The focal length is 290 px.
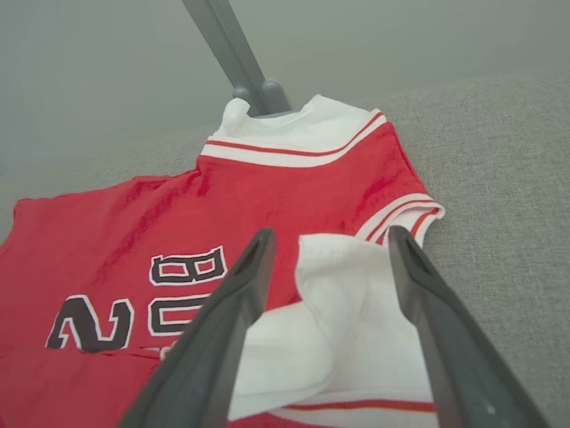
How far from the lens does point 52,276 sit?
0.27 metres

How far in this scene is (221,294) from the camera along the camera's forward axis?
80mm

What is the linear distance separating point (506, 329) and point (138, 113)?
0.79 meters

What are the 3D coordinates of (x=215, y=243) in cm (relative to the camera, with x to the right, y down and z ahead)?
(-5.0, 2.2, 22.5)

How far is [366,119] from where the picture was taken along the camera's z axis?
217 millimetres

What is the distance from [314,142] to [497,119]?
0.466 ft

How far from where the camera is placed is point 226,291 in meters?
0.08

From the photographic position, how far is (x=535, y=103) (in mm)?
203

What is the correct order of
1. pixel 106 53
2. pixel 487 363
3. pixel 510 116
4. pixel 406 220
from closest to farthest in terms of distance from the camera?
pixel 487 363
pixel 406 220
pixel 510 116
pixel 106 53

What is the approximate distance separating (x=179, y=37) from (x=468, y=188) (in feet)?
1.84

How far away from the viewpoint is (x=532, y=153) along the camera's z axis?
0.583 feet

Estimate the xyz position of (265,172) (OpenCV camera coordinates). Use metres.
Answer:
(-0.014, -0.032, 0.234)

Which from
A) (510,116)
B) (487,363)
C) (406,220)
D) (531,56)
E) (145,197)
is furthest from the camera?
(531,56)

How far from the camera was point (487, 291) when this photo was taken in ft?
0.47

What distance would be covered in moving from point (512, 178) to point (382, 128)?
0.298 feet

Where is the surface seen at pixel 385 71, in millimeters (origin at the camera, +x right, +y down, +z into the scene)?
(182, -257, 510)

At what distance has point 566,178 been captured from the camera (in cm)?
16.0

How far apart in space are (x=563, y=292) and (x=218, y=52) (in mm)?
601

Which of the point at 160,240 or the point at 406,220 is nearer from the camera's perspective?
the point at 406,220

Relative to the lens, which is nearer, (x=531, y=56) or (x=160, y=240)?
(x=160, y=240)

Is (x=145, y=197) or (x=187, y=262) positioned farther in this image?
(x=145, y=197)

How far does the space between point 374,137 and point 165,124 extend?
652 millimetres

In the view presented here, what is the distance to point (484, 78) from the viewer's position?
0.794 feet
